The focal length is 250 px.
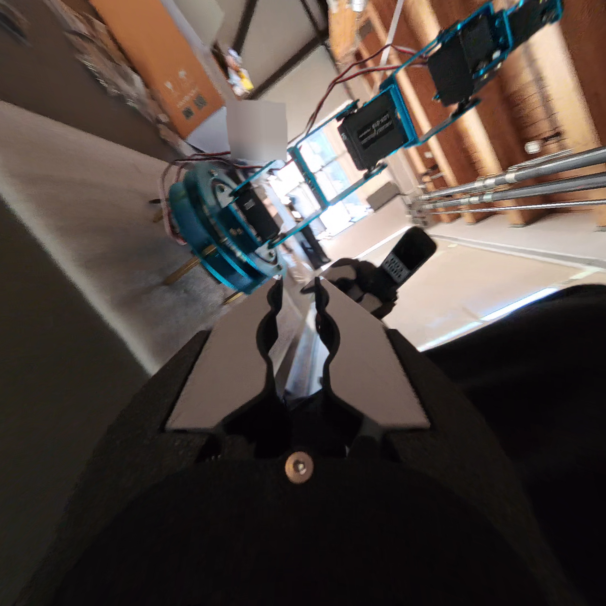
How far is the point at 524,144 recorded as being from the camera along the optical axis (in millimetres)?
2932

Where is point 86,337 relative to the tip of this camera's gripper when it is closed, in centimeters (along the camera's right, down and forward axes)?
(-11.9, 3.3, -1.3)

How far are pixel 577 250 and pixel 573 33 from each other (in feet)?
5.173

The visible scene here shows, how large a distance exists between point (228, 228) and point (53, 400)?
13.6 cm

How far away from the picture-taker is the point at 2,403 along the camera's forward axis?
0.333 ft

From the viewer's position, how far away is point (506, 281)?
8.364ft

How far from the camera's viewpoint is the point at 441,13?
8.819ft

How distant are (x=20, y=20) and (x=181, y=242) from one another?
0.745 feet

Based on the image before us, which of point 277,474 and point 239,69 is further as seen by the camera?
point 239,69

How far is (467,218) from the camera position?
4.404 metres

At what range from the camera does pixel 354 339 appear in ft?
0.296

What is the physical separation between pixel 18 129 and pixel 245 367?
0.747 ft

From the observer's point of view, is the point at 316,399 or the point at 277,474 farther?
the point at 316,399

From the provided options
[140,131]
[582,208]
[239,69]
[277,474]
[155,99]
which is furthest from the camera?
[239,69]

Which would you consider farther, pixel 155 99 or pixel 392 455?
pixel 155 99

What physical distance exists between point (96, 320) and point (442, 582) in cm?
18.3

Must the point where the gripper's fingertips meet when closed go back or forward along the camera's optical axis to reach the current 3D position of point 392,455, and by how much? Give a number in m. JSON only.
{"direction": "back", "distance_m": 0.092}

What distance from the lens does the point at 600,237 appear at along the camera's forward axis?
7.251 ft

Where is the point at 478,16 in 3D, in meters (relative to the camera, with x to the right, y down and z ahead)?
(0.115, -0.188, 0.166)

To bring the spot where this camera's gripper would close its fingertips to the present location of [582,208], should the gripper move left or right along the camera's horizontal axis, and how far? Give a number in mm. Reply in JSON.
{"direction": "right", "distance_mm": 2974}

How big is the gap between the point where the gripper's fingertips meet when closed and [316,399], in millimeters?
202

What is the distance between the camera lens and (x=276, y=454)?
0.225 metres

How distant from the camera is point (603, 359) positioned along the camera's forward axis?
0.740ft

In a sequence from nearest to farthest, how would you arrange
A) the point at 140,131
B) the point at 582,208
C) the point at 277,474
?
the point at 277,474 → the point at 140,131 → the point at 582,208

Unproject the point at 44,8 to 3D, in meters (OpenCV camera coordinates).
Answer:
(-0.265, -0.302, 0.261)

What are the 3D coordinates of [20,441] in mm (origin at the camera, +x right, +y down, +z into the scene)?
(-112, 55, 101)

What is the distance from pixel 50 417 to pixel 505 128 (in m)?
4.261
